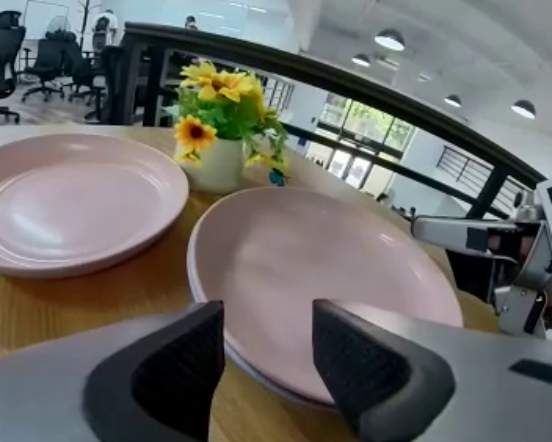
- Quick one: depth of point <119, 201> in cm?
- 22.8 centimetres from the camera.
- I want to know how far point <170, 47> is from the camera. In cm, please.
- Roughly 67.3 centimetres from the viewpoint.
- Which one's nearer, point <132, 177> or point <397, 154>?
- Point <132, 177> is nearer the lens.
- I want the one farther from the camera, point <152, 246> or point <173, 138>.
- Point <173, 138> is the farther one.
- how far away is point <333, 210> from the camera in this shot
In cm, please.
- 30.3 centimetres, roughly.
